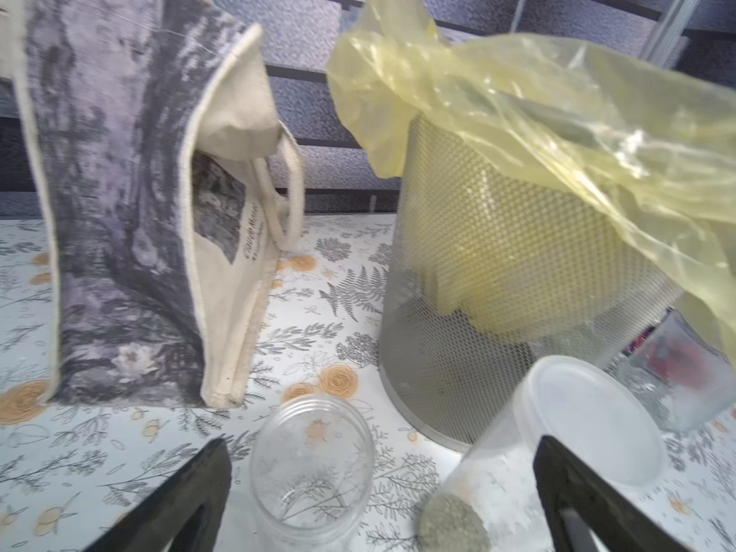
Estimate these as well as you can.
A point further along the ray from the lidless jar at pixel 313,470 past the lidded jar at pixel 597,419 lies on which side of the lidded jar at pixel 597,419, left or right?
Right.
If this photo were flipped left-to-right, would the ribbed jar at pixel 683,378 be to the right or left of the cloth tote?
Left.
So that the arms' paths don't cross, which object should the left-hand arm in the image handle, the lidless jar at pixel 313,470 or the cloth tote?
The cloth tote.
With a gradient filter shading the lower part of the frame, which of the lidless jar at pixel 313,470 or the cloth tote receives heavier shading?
The lidless jar.
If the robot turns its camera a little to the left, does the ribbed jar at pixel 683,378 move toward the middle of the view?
No.
